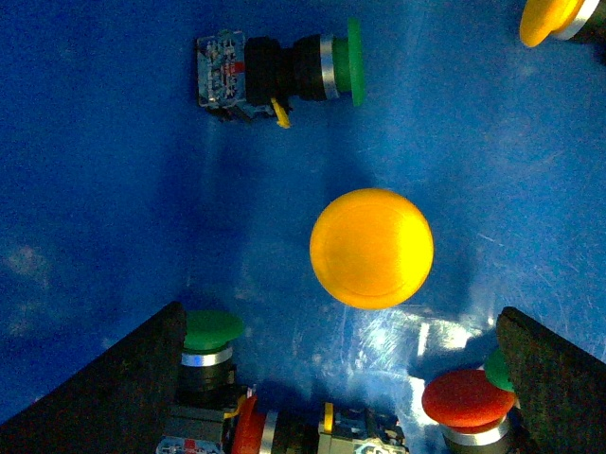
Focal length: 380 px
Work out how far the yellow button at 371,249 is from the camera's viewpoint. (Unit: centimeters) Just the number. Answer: 11.3
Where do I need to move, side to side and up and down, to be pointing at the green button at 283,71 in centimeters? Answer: 1.7 to the left and 4.8 up
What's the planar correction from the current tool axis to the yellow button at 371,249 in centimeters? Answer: 1.2 to the right and 0.9 up
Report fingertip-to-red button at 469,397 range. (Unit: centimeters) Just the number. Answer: 10.0
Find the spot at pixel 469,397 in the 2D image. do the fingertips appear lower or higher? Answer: higher
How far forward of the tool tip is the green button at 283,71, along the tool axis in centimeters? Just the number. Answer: 10.1
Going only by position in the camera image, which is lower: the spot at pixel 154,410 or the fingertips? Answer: the spot at pixel 154,410
